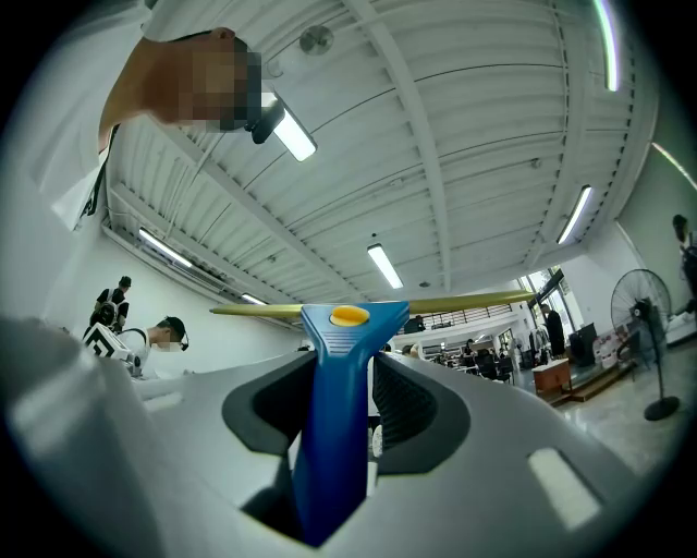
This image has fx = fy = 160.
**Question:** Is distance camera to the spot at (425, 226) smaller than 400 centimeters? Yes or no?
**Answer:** yes

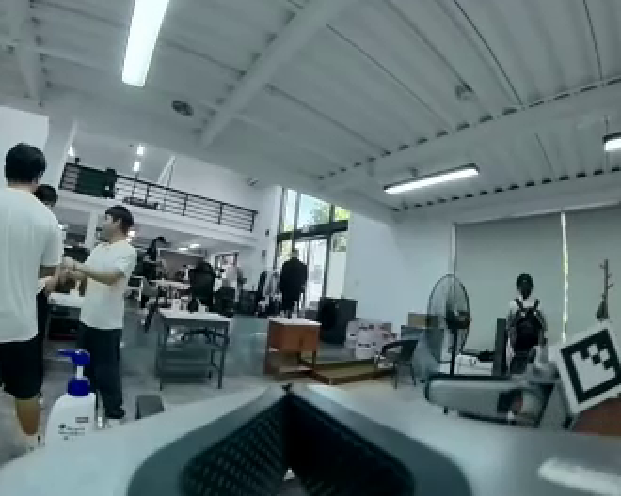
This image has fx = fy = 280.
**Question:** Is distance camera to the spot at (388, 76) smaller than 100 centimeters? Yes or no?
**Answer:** no

